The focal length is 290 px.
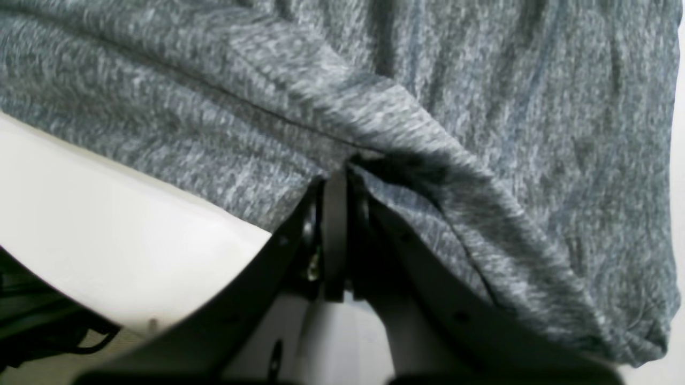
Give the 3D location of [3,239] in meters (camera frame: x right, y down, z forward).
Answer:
(-0.133, 0.018, 0.112)

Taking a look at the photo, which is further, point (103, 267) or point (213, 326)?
point (103, 267)

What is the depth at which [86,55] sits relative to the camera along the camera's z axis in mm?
102

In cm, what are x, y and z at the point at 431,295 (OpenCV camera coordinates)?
(1.8, 2.1, 5.9)

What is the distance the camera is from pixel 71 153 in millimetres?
109

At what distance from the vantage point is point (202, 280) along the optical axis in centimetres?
12.1

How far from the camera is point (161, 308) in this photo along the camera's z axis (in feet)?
0.400

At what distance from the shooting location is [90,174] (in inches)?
4.36

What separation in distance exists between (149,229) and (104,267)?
2.5 cm

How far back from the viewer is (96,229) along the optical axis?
4.52 inches

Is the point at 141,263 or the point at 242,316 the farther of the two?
the point at 141,263

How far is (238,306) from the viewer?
0.058 m

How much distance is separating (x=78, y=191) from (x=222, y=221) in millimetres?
55

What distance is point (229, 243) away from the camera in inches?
4.68

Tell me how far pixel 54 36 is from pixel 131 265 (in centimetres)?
8.8

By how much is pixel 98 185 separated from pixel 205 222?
42 millimetres

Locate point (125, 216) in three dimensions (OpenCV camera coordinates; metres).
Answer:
(-0.086, 0.009, 0.114)

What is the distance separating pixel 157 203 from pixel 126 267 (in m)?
0.030

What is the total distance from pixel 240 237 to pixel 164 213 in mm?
31

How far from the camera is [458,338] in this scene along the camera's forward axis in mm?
50

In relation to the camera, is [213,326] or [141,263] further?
[141,263]
